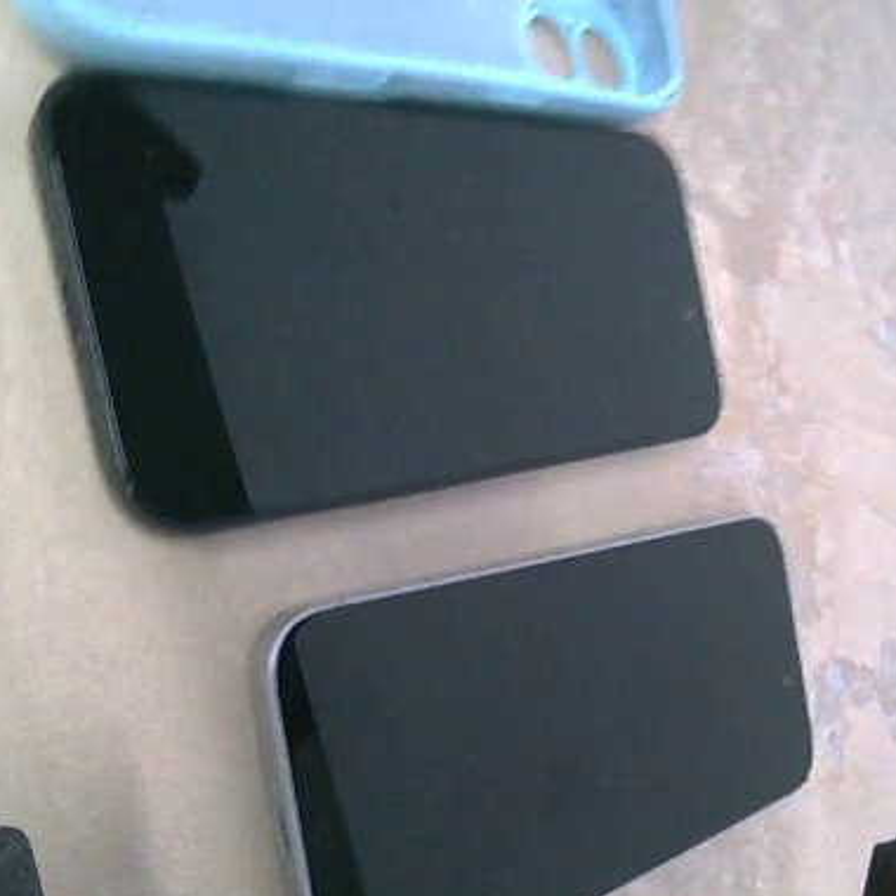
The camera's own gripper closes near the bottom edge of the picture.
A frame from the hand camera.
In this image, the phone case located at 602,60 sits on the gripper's right.
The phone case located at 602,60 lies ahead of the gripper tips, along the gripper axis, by 17 centimeters.
